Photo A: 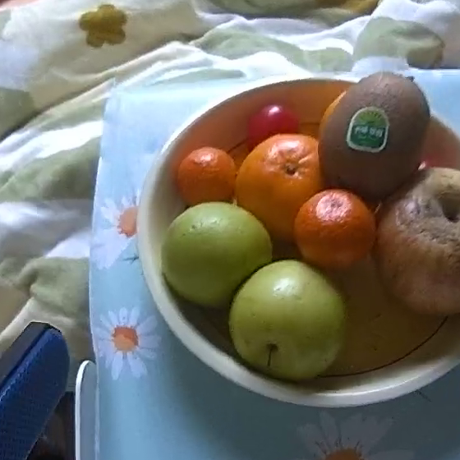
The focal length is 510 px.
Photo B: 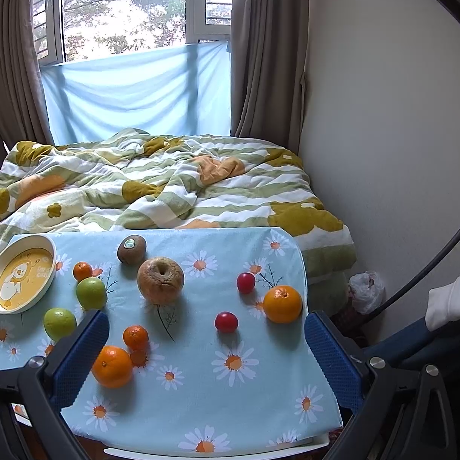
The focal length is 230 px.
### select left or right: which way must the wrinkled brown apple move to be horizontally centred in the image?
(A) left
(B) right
B

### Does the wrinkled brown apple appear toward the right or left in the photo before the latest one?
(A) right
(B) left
A

